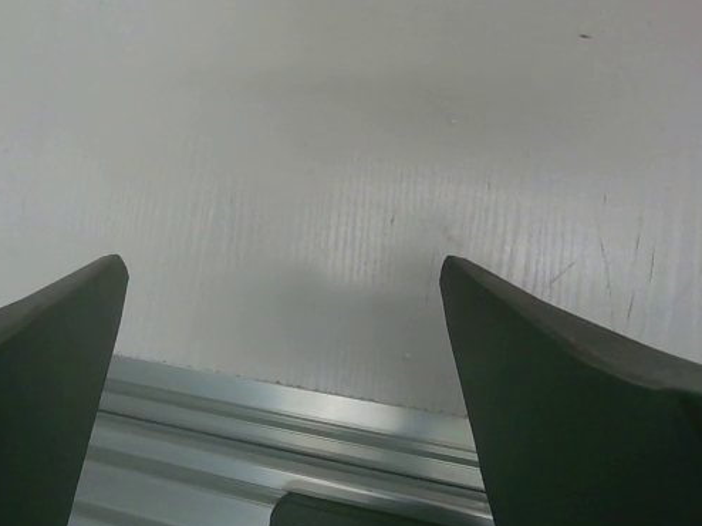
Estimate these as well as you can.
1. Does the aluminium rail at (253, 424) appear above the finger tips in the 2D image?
no
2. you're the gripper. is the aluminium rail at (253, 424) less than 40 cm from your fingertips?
yes
